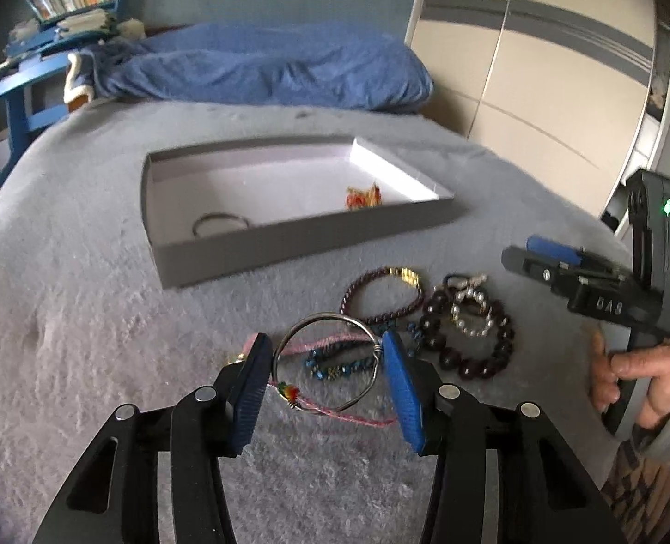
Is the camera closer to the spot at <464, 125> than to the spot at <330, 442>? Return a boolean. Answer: False
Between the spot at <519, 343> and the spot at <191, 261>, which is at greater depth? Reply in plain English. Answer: The spot at <519, 343> sits farther back.
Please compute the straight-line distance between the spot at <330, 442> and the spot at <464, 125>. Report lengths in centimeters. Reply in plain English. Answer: roughly 176.7 centimetres
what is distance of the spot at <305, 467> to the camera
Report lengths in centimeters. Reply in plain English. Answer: About 10.4 centimetres.
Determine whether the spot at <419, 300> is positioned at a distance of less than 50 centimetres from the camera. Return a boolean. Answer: True
